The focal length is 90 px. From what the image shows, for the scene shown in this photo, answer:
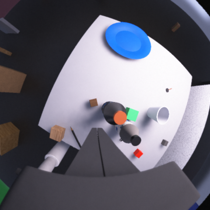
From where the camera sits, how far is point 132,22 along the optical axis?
102.9 centimetres

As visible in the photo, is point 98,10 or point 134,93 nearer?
point 134,93

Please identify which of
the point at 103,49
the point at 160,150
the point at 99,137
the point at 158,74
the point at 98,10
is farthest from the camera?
the point at 98,10

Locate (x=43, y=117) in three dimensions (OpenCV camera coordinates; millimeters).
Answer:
(-298, 60, 376)

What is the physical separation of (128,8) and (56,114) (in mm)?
2042

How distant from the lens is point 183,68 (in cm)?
43.1

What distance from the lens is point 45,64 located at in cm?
96.3

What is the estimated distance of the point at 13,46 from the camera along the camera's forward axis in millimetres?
846

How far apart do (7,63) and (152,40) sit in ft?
7.008

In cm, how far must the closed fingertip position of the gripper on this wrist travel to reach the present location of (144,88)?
36.2

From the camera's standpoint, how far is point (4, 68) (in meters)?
0.498

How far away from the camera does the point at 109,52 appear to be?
38.6 cm

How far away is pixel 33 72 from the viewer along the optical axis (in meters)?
0.951

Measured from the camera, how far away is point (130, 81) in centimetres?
40.2

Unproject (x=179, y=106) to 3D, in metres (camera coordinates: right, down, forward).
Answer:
(0.456, 0.012, 0.438)

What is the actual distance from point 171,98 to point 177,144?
362 millimetres

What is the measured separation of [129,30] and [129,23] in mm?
47

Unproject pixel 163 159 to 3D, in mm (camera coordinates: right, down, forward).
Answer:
(468, 415, 533)

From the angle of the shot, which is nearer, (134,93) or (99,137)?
(99,137)

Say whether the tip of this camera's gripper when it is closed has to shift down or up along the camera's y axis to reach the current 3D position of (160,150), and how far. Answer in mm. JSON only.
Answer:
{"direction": "down", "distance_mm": 234}

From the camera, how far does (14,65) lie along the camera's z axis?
0.894 meters

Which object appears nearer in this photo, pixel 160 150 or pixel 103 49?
pixel 103 49

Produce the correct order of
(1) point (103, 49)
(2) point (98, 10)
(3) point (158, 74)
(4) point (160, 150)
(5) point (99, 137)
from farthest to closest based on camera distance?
(2) point (98, 10) > (4) point (160, 150) > (3) point (158, 74) > (1) point (103, 49) > (5) point (99, 137)

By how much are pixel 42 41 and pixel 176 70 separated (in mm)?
1653

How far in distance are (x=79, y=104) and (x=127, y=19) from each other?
1597 mm

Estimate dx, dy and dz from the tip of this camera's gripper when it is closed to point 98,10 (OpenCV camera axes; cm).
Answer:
(-1.4, -161.5, 83.4)

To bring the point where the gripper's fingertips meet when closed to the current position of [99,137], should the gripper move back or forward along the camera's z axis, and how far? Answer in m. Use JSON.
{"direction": "back", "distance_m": 0.027}
